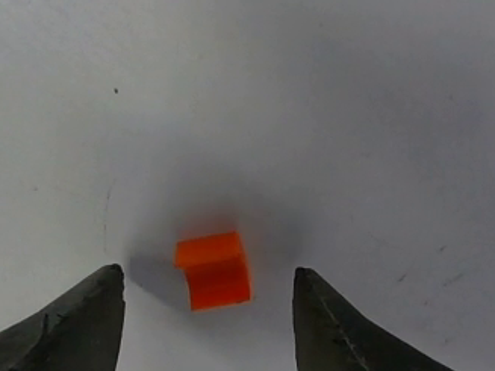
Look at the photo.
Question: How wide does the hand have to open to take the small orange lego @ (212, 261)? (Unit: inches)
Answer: 0.6in.

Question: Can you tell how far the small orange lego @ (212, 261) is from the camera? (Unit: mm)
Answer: 147mm.

